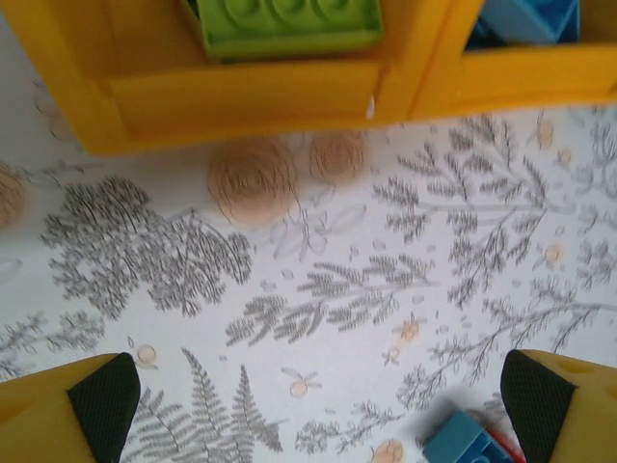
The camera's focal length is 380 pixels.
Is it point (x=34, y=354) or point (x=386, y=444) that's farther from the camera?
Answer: point (x=386, y=444)
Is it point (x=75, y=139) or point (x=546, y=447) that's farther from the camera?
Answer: point (x=75, y=139)
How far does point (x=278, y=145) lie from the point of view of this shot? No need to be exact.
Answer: approximately 0.17m
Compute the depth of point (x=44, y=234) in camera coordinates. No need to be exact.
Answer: approximately 0.15m
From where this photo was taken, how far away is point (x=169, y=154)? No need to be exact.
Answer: approximately 0.16m
